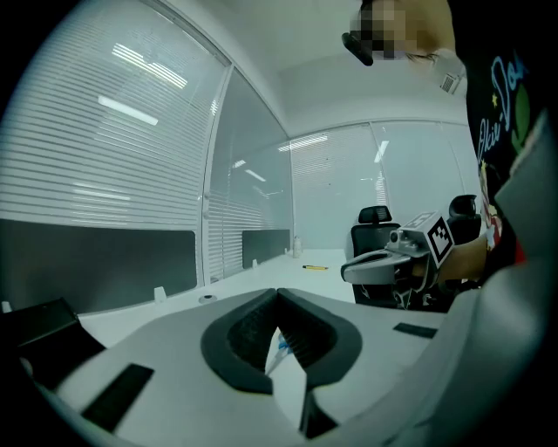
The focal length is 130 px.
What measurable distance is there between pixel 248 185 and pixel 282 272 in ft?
1.99

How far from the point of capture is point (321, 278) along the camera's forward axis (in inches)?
24.21

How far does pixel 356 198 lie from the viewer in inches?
55.15

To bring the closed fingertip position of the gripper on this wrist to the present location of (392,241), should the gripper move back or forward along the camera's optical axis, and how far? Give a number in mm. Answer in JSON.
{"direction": "forward", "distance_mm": 81}

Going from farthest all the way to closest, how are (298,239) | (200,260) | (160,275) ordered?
1. (298,239)
2. (200,260)
3. (160,275)

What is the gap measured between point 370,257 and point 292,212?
4.865 feet

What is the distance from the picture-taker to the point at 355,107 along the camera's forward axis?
4.507 ft

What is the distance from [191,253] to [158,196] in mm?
252

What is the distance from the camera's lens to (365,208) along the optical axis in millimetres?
1312

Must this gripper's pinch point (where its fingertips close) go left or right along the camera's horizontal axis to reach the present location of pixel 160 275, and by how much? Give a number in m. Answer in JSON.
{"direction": "left", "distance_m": 0.405}

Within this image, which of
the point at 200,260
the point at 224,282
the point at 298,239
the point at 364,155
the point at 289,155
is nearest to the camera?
the point at 200,260

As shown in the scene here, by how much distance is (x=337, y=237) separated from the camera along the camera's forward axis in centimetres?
146.4

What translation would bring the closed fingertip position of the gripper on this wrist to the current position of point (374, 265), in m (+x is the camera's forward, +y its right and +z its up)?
(0.043, 0.126, -0.010)

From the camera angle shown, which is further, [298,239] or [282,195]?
[282,195]

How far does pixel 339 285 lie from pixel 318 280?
109 millimetres

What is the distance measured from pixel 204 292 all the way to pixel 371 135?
223.5 centimetres

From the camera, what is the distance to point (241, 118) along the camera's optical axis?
2.723 feet

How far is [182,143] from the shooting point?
459 mm

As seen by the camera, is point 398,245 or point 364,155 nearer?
point 398,245

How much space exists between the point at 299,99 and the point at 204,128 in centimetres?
205.8

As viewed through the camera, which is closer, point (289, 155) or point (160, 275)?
point (160, 275)

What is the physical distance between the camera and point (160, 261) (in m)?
0.35

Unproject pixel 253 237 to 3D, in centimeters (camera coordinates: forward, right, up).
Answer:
(85.3, -16.0, -11.9)

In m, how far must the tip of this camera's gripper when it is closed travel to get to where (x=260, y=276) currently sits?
0.63

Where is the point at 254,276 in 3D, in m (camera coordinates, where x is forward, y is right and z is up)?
(0.676, -0.127, -0.307)

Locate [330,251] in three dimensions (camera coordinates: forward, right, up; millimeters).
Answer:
(1371, 578, -343)

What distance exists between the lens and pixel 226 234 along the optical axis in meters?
0.67
